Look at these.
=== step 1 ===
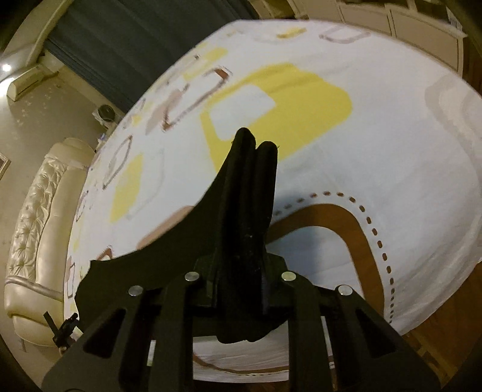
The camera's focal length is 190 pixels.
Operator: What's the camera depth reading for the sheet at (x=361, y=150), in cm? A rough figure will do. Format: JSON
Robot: {"value_cm": 15}
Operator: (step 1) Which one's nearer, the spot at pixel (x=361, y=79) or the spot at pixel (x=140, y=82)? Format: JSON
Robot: {"value": "spot at pixel (x=361, y=79)"}
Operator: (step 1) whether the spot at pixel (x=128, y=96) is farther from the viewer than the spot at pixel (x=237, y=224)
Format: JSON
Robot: {"value": true}
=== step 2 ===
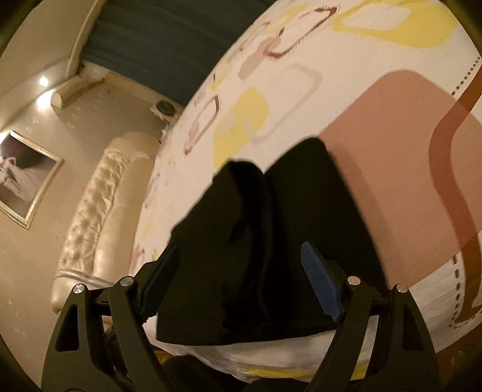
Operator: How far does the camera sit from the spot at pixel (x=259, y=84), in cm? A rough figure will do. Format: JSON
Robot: {"value_cm": 37}
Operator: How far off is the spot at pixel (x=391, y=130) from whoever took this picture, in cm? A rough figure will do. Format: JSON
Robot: {"value_cm": 12}
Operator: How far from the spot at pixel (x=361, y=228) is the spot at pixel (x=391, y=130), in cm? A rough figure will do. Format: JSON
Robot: {"value_cm": 10}
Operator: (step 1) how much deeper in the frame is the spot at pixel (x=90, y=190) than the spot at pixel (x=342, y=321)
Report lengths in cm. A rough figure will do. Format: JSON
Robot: {"value_cm": 87}
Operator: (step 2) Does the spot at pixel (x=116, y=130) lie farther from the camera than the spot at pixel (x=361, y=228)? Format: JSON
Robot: {"value": true}
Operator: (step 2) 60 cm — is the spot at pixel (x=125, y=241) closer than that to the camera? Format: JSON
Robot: {"value": false}
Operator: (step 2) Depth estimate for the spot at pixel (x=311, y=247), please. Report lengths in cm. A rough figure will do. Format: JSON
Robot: {"value_cm": 10}
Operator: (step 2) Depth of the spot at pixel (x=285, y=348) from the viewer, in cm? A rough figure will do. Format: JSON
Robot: {"value_cm": 13}
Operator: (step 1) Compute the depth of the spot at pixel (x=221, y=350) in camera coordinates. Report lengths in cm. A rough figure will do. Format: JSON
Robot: {"value_cm": 14}
